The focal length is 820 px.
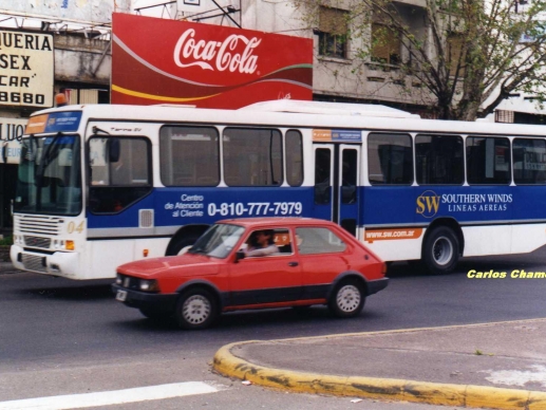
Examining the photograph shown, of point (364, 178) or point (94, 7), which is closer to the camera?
point (364, 178)

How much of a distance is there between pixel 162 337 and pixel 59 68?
12.7 metres

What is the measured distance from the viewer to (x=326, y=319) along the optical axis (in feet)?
38.5

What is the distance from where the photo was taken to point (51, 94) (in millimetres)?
20626

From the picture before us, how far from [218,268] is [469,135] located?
29.8 feet

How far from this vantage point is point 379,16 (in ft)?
82.9

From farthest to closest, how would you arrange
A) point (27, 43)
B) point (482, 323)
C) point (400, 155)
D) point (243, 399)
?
point (27, 43) > point (400, 155) > point (482, 323) > point (243, 399)

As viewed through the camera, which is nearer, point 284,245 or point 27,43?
point 284,245

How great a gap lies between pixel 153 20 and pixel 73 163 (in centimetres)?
887

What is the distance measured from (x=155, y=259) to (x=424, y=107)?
1988 cm

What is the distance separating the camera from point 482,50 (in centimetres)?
2308

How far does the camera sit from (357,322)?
11479 millimetres

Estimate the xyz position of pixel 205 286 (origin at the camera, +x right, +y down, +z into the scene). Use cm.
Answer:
(-87, 105, 1056)

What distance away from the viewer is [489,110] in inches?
996

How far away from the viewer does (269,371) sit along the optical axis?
7.65 meters

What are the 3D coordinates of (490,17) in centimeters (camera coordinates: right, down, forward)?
(609, -525, 2313)

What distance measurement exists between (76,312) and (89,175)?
2290 millimetres

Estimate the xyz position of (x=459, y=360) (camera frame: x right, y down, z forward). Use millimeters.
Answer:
(1845, 1538, 8148)

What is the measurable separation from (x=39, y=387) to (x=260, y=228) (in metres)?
4.21

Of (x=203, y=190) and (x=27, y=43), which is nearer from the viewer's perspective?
(x=203, y=190)

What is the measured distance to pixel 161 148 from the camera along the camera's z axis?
45.7ft

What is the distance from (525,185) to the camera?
1866 centimetres

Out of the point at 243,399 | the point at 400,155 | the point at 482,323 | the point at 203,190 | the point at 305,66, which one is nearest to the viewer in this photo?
the point at 243,399
